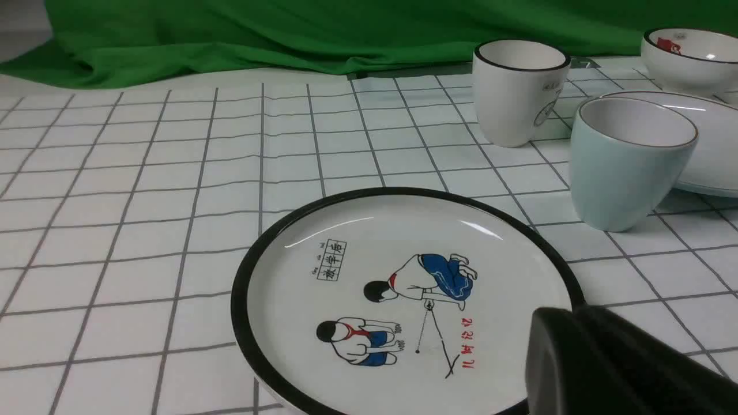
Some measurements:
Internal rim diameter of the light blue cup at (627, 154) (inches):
2.9
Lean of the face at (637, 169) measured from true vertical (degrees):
10
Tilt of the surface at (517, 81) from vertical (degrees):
11
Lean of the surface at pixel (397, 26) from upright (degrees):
2
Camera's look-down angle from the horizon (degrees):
36
